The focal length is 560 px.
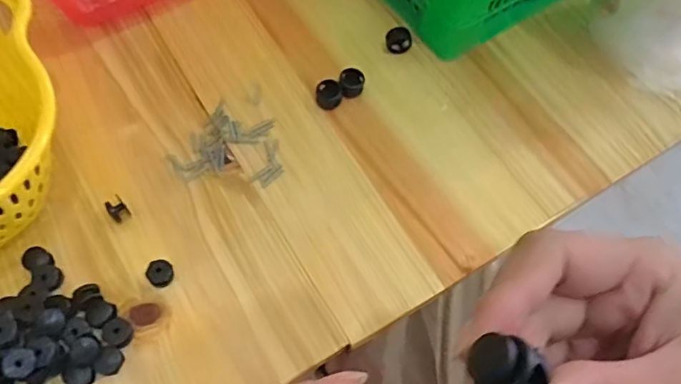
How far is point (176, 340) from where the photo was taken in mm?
284

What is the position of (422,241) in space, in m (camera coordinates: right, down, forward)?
(0.047, 0.029, 0.321)

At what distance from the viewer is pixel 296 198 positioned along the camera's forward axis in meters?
0.328

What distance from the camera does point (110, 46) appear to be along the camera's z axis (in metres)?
0.364

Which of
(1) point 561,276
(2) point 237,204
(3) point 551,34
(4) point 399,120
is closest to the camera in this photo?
(1) point 561,276

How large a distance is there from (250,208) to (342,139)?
7.2 centimetres

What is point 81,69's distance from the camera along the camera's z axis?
0.354m

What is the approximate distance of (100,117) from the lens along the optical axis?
34.1 cm

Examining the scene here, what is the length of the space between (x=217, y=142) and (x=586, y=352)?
23.7 cm

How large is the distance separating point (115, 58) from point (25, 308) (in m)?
0.170

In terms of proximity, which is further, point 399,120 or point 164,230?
point 399,120

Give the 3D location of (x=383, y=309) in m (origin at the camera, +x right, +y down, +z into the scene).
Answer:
(0.023, 0.063, 0.301)

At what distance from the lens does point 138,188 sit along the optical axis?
1.052 feet

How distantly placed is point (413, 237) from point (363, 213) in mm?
32

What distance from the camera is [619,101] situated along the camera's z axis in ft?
1.219

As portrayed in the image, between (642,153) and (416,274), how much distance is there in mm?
174

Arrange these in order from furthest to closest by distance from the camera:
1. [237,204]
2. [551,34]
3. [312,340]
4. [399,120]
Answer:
[551,34]
[399,120]
[237,204]
[312,340]

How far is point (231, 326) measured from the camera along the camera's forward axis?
11.42 inches

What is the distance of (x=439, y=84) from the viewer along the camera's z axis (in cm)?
37.2

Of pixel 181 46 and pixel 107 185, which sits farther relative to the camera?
pixel 181 46

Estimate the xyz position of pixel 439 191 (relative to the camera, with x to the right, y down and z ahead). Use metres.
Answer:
(0.060, 0.000, 0.336)

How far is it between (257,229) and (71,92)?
149 mm

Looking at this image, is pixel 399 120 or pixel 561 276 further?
pixel 399 120
